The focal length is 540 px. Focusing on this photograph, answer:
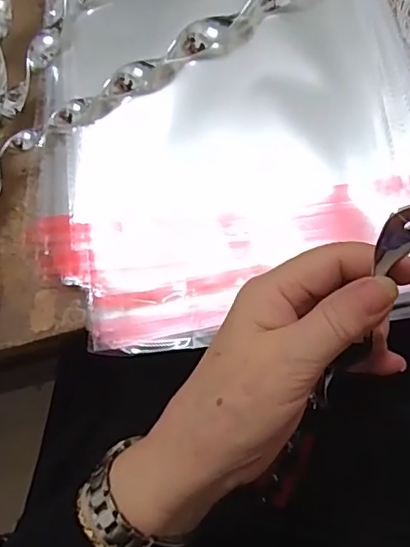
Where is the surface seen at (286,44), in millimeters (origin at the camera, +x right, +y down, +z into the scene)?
(57, -162, 369)

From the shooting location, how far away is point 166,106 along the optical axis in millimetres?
358

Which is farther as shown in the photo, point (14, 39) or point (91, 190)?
point (14, 39)

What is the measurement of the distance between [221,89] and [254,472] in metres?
0.240

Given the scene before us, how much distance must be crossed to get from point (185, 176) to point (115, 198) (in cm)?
4.6

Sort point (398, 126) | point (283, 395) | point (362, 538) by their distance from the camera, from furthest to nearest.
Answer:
point (362, 538)
point (398, 126)
point (283, 395)

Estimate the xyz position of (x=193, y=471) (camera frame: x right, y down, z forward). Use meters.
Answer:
(-0.004, 0.079, 0.225)

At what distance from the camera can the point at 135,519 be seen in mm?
238

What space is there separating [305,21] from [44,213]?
0.745ft

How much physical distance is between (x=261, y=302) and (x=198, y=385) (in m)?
0.045

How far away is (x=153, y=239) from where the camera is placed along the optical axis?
1.105 feet

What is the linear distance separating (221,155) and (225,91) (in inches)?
1.91

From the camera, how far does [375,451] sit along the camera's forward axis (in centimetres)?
38.2

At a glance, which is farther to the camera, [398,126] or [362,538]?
[362,538]

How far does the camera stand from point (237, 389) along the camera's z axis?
224 millimetres

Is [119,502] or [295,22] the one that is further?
[295,22]

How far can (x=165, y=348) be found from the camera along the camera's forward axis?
0.319 meters

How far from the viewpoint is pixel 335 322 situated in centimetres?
22.4

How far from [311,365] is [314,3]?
28.5 centimetres

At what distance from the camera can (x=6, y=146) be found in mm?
339

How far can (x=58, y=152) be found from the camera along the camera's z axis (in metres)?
0.352

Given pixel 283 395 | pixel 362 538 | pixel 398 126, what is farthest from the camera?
pixel 362 538

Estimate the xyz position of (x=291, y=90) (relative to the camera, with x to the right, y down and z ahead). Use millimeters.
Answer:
(59, -125, 356)
